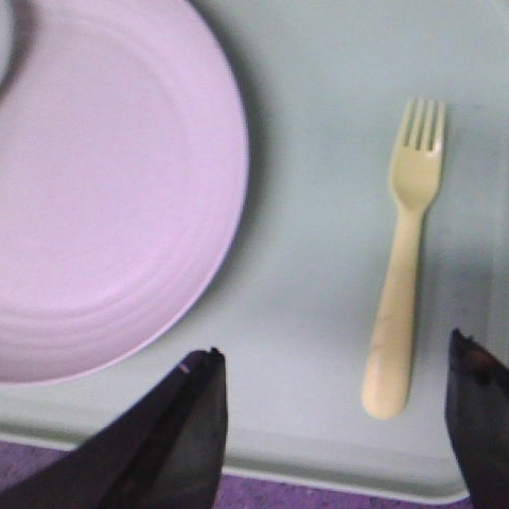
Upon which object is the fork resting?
The fork is resting on the tray.

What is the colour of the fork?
Pale yellow

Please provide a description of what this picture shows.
The picture shows tableware, including a plate and a fork, arranged on a tray, with the dark fingers of a gripper visible at the lower edge.

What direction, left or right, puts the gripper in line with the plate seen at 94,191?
left

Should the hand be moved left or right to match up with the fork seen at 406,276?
right

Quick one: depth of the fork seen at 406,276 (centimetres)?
26.8

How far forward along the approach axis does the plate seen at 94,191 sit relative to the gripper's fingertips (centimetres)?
17.9

